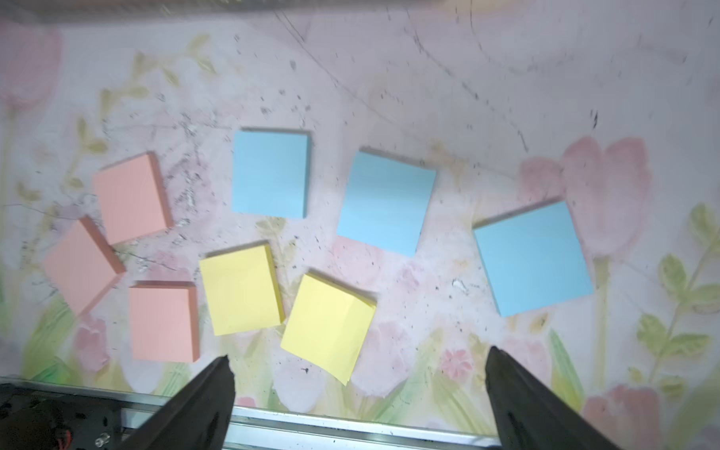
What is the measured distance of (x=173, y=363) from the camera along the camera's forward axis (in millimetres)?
306

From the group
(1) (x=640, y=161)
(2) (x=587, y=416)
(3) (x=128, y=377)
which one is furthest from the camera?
(3) (x=128, y=377)

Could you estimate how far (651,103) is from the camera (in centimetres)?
22.0

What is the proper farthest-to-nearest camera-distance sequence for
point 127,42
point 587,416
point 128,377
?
point 128,377
point 127,42
point 587,416

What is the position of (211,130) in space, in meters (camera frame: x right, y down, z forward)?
(-0.157, -0.093, 0.278)

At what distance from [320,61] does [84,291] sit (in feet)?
1.169

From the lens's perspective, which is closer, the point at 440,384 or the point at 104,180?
the point at 440,384

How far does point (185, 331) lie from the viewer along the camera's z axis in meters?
0.289

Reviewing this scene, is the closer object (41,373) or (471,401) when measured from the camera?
(471,401)

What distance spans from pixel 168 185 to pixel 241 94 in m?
0.124

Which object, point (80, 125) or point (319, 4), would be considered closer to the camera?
point (319, 4)

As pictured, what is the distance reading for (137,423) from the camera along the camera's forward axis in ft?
1.049

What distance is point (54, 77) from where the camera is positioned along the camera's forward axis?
0.300 metres

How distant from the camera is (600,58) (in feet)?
0.731

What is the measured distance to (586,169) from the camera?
0.758 ft

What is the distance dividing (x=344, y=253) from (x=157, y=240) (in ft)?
0.701

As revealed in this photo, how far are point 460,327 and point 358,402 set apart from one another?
0.127m

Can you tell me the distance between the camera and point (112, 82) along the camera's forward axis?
0.952 feet

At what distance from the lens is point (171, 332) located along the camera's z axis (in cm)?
29.1

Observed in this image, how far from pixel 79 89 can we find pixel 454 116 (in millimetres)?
414

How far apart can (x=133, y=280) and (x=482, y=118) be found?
405 millimetres

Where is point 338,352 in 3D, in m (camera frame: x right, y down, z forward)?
(-0.021, 0.116, 0.263)

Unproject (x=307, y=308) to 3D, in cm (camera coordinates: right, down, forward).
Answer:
(-5.3, 7.7, 26.7)
